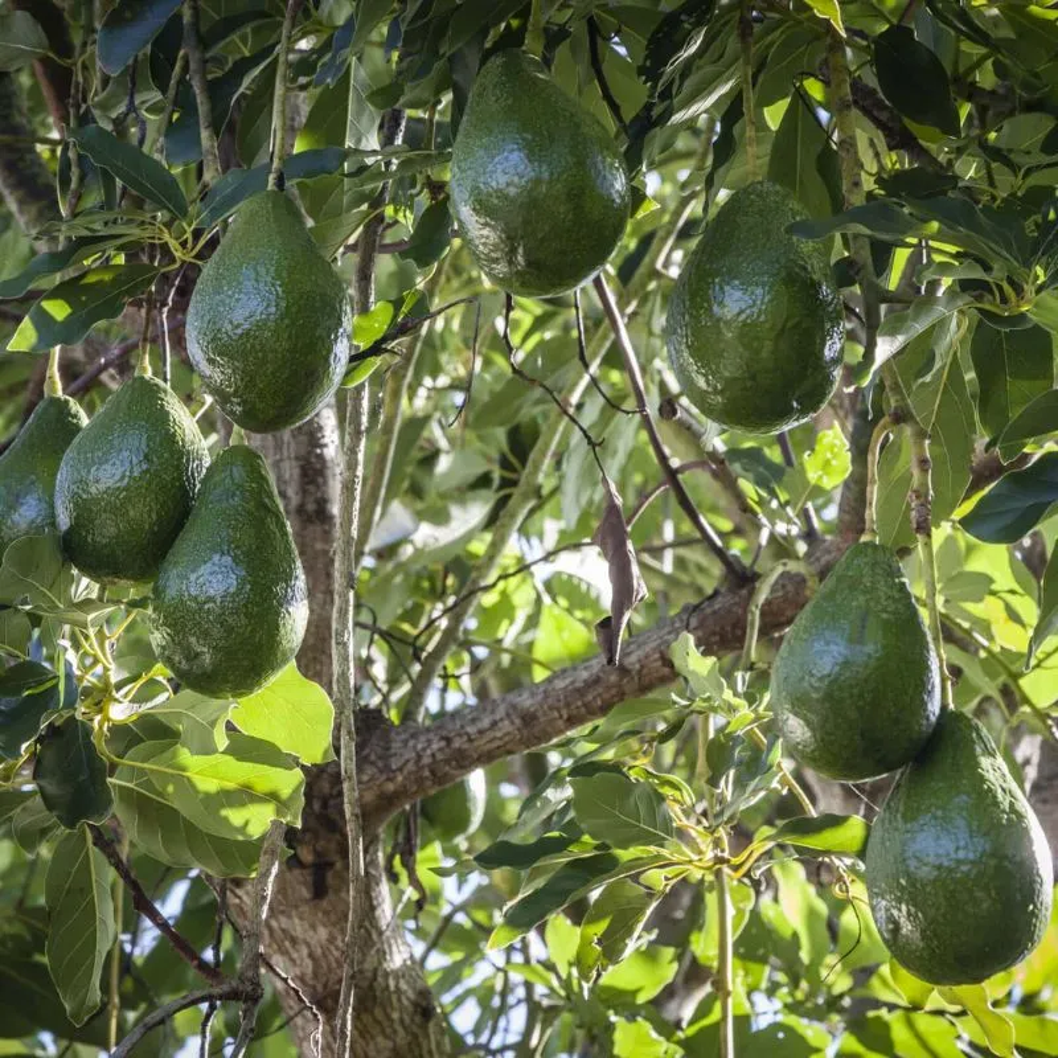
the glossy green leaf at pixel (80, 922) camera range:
1248 mm
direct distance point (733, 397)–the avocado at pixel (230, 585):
242 mm
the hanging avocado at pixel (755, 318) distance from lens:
987 mm
